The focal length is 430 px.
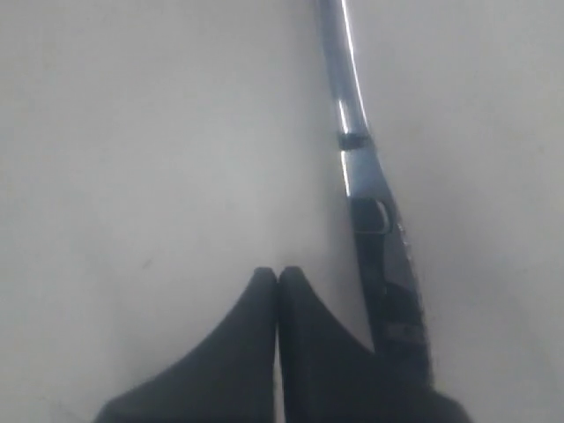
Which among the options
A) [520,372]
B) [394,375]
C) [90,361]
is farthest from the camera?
[90,361]

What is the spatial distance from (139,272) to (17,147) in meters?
0.070

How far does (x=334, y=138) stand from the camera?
0.486 ft

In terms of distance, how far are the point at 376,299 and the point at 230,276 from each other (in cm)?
5.0

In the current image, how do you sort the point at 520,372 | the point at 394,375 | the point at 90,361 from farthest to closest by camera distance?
the point at 90,361
the point at 520,372
the point at 394,375

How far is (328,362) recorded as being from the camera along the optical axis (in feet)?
0.230

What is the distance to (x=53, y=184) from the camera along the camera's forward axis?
0.164m

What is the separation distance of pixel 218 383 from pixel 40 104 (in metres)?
0.150

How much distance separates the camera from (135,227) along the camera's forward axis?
157mm

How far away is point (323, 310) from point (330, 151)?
6.9 centimetres

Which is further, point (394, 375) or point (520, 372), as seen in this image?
point (520, 372)

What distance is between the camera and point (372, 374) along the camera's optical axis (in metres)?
0.066

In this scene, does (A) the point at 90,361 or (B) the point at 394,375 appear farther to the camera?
(A) the point at 90,361

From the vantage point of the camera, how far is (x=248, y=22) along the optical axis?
0.518ft

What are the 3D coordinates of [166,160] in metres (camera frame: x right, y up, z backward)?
(-0.042, 0.011, -0.159)

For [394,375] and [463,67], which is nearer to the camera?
[394,375]

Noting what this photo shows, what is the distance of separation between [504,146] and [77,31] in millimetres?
161

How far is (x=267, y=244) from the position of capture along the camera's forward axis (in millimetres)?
149

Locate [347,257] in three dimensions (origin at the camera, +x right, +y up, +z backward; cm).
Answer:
(2.2, -2.2, -14.5)

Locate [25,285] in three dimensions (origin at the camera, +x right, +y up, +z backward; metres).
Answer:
(-0.094, -0.034, -0.162)

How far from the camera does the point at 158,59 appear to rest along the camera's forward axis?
164 millimetres

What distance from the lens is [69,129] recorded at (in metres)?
0.167

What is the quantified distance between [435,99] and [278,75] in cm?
5.4
